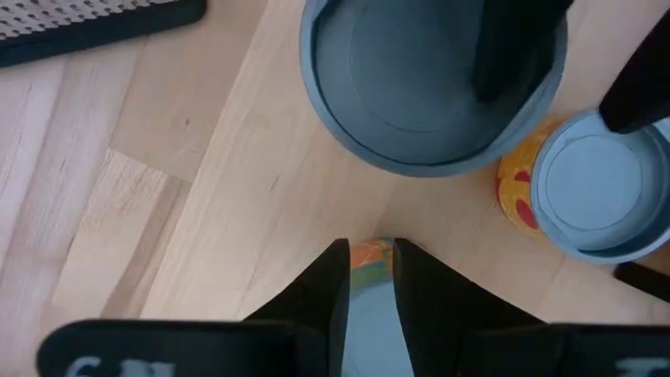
Operator: What two moves in the plane perpendicular to the gripper's axis would put the TCP in line with the grater at column 49, row 27? (Unit: millimetres) No need to be exact.
Robot: left by 142; up by 74
